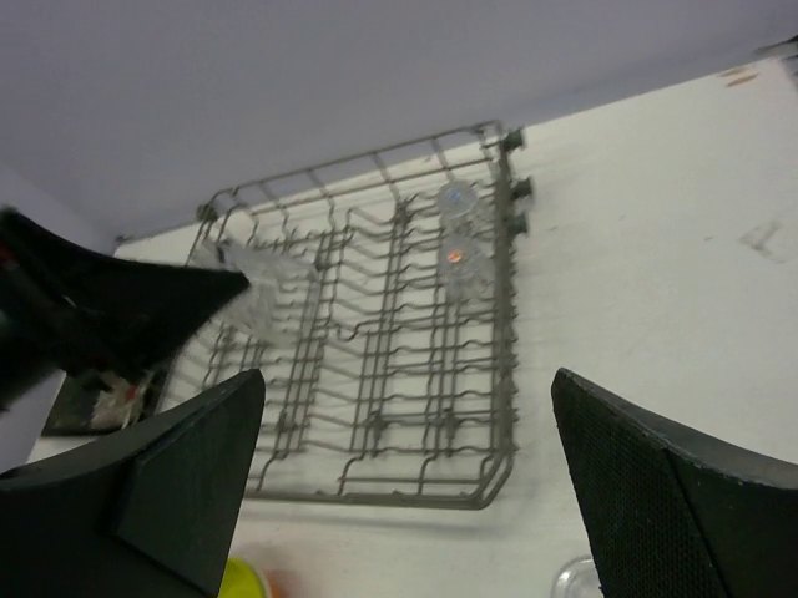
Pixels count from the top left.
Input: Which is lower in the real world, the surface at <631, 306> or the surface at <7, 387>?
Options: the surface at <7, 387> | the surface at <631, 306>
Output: the surface at <631, 306>
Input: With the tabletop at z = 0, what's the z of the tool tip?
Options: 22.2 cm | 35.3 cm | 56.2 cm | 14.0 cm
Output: 35.3 cm
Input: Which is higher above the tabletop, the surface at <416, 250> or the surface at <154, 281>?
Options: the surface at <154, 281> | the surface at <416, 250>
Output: the surface at <154, 281>
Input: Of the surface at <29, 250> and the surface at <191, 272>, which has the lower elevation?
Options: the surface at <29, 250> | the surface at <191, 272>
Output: the surface at <191, 272>
